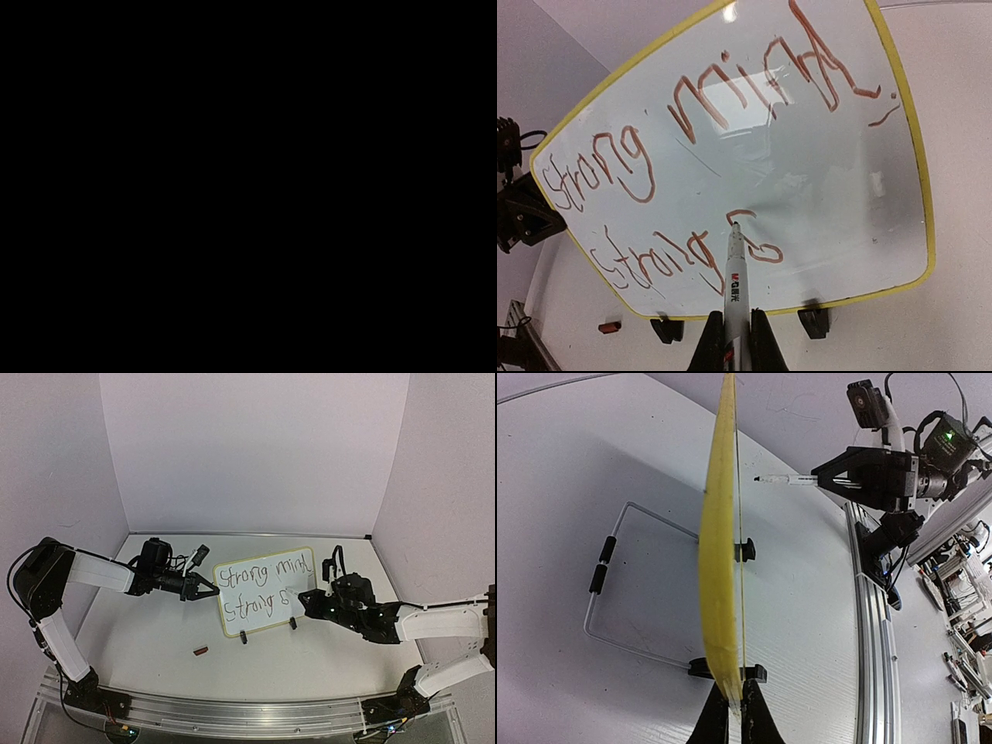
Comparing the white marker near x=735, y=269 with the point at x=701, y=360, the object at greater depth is the white marker near x=735, y=269.
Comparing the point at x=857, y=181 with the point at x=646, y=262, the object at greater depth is the point at x=646, y=262.
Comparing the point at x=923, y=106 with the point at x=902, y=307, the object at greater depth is the point at x=923, y=106.
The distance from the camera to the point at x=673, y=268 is 204 mm.
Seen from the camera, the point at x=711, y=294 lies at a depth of 205 mm.
